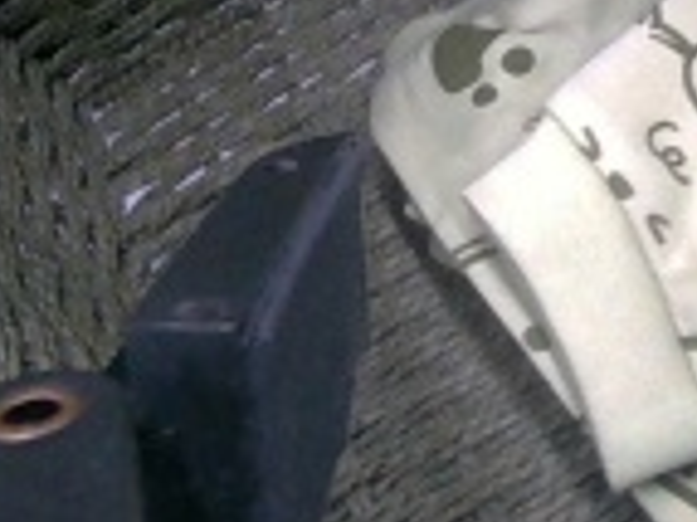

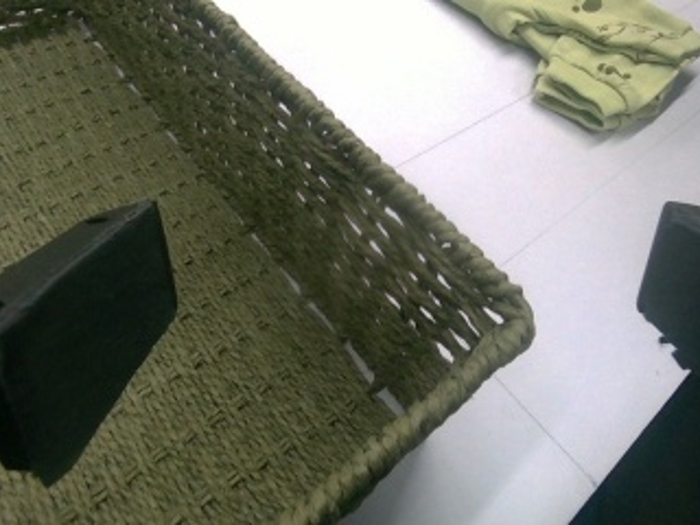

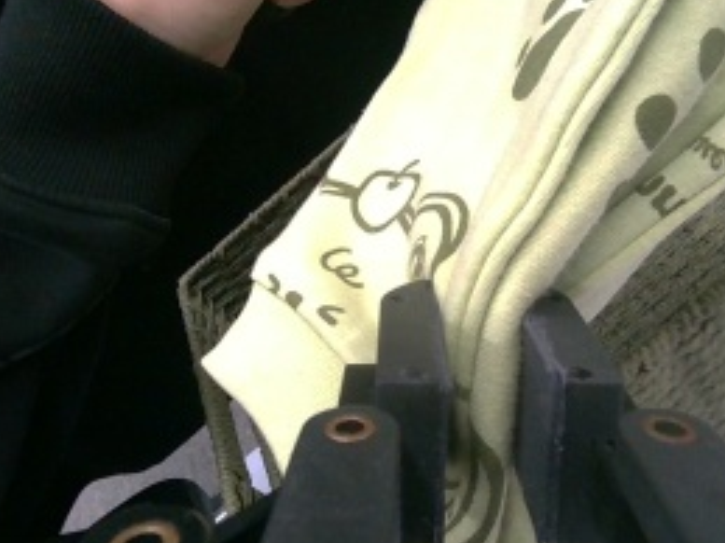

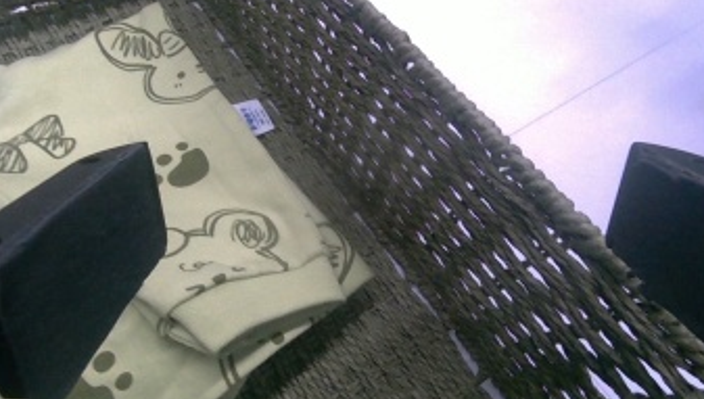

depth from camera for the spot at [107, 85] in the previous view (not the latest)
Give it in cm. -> Around 22.1 centimeters
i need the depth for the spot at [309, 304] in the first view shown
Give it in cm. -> Around 8.5 centimeters
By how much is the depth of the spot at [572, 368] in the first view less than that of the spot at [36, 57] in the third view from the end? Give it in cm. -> 13.5 centimeters
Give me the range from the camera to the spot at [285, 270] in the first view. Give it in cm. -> Around 8.1 centimeters
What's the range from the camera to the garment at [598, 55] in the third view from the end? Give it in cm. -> Around 35.6 centimeters
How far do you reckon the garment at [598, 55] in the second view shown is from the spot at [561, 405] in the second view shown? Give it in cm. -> Around 27.9 centimeters
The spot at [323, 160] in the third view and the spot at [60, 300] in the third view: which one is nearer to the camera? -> The spot at [60, 300] in the third view
